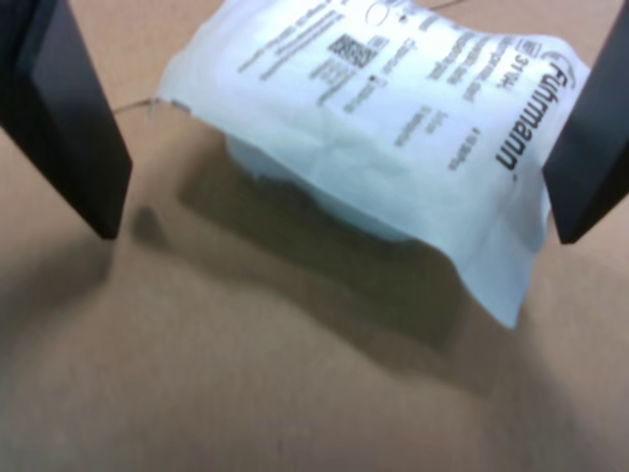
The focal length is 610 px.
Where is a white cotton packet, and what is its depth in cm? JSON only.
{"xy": [418, 123], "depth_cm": 11.0}
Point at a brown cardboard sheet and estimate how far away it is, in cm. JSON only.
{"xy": [243, 334], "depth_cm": 11.3}
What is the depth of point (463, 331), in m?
0.118
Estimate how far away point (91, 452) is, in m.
0.097
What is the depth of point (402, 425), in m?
0.104
